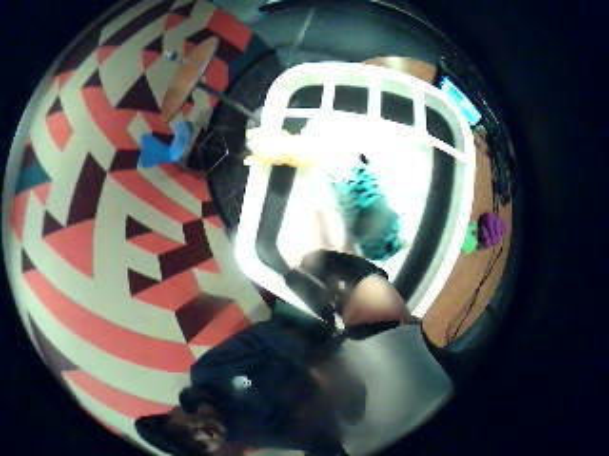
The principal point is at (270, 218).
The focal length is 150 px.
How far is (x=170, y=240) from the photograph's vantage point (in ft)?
3.933

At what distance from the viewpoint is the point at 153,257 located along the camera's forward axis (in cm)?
97.9

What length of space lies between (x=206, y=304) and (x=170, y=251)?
21.94 inches

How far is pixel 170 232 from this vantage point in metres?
1.243

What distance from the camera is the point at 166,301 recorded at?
82.3 cm

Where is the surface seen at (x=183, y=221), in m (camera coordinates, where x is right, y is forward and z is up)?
(-0.924, 1.437, -0.036)

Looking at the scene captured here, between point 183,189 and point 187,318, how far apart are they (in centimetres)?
148.0

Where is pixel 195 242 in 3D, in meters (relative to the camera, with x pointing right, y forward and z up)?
(-0.759, 1.382, -0.246)

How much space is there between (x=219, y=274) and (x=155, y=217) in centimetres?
84.7

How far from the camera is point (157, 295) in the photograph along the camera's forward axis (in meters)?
0.803

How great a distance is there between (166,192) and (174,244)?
66.0cm

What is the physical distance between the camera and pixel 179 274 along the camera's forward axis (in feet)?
3.449

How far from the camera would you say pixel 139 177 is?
1.256 m

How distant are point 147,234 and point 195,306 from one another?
747mm

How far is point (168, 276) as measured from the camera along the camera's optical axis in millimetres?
970

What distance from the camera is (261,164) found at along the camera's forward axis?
0.758ft

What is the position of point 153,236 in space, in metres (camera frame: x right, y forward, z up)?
(-1.042, 1.090, -0.166)
